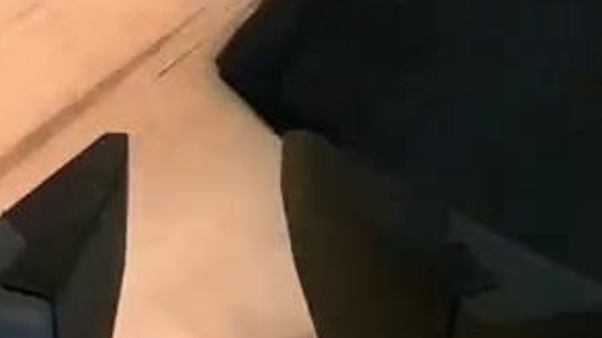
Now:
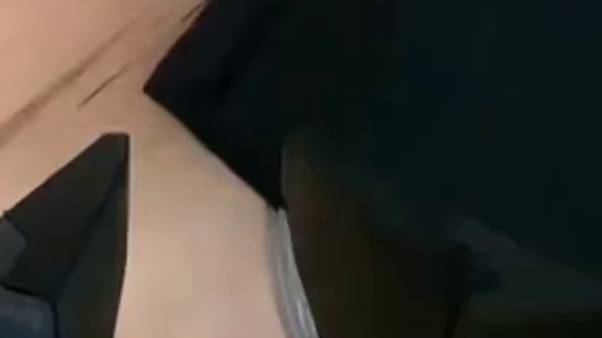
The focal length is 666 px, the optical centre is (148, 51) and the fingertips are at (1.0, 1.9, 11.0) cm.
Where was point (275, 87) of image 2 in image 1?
[328, 66]
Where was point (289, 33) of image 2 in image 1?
[341, 20]
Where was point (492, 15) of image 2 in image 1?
[518, 11]
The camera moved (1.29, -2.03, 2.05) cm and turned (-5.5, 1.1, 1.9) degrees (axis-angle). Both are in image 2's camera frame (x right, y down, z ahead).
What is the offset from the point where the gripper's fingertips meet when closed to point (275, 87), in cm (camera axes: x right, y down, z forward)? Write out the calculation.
Match in image 1: (328, 66)
Lens distortion: small
Without the rotation = (328, 66) rotated by (5.5, -1.1, -1.9) degrees = (314, -4)
Parallax in y = -4 - 87 = -91 px
Pixels from centre = -4 - 51 = -55 px
Depth = (focal length × move down - pixels from centre × move ahead) / parallax = (666 × (-2.03) - (-55) × 2.05) / (-91) = (-1351.98 - (-112.75)) / (-91) = -1239.23 / (-91) = 13.6 cm
Right of the camera = (x - centre x) × depth / focal length = (275 - 148) × 13.6 / 666 = 2.6 cm
Down from the camera = (y - centre y) × depth / focal length = (87 - 51) × 13.6 / 666 = 0.7 cm
From the fingertips = (right, down, depth) - fingertips = (2.6, 0.7, 13.6) - (1.0, 1.9, 11.0) = (1.6, -1.2, 2.6) cm
Between the fingers? no
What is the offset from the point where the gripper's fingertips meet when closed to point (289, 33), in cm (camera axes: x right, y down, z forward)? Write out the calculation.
Match in image 1: (341, 20)
Lens distortion: small
Without the rotation = (341, 20) rotated by (5.5, -1.1, -1.9) degrees = (327, -50)
Parallax in y = -50 - 33 = -83 px
Pixels from centre = -50 - 51 = -101 px
Depth = (focal length × move down - pixels from centre × move ahead) / parallax = (666 × (-2.03) - (-101) × 2.05) / (-83) = (-1351.98 - (-207.05)) / (-83) = -1144.93 / (-83) = 13.8 cm
Right of the camera = (x - centre x) × depth / focal length = (289 - 148) × 13.8 / 666 = 2.9 cm
Down from the camera = (y - centre y) × depth / focal length = (33 - 51) × 13.8 / 666 = -0.4 cm
From the fingertips = (right, down, depth) - fingertips = (2.9, -0.4, 13.8) - (1.0, 1.9, 11.0) = (1.9, -2.3, 2.8) cm
Between the fingers? no
